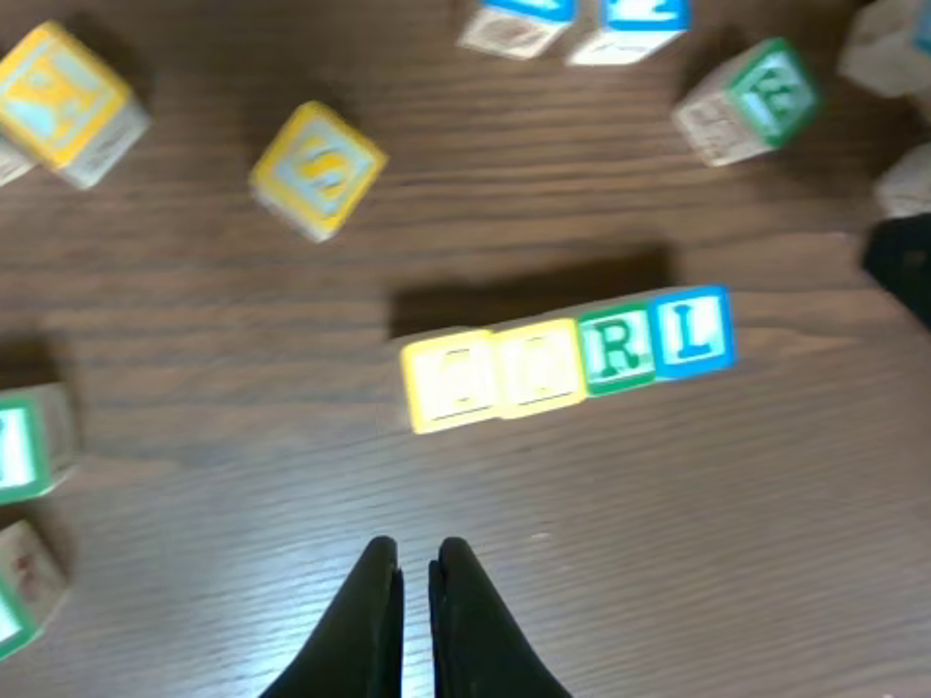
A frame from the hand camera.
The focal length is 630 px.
<question>After a left-right flip of the image, is the blue-edged cube seen at (611, 35) to the right or left of the yellow cube seen at (319, 167)?</question>
<answer>Left.</answer>
<question>If the image is given a quarter turn clockwise, would the yellow cube seen at (319, 167) end up above or below the blue-edged cube seen at (611, 35)?</question>
<answer>Above.</answer>
